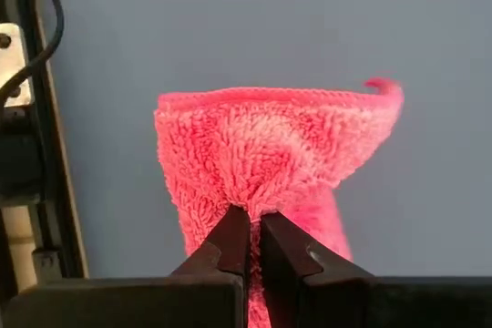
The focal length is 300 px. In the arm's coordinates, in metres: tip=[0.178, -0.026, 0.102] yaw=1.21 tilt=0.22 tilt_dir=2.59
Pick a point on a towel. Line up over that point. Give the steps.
Towel: at (250, 202)
Where the gripper would land: (232, 171)
Error right in the image: about -0.002 m
Error up in the image: about 0.009 m (measured parallel to the ground, though from here the point appears below the landing spot)
Image right, in the arm's axes = (cos(yaw), sin(yaw)) = (cos(1.21), sin(1.21)) = (0.353, 0.936)
Image up, in the arm's axes = (-sin(yaw), cos(yaw)) = (-0.936, 0.353)
Move = error right * image right + error up * image up = -0.002 * (0.353, 0.936) + 0.009 * (-0.936, 0.353) = (-0.009, 0.001) m
Goal = tip + move = (0.178, -0.026) + (-0.009, 0.001) = (0.169, -0.025) m
Distance to move = sqrt((-0.009)^2 + 0.001^2) = 0.009 m
Lined up before moving (within 0.02 m)? 0.009 < 0.02, so yes
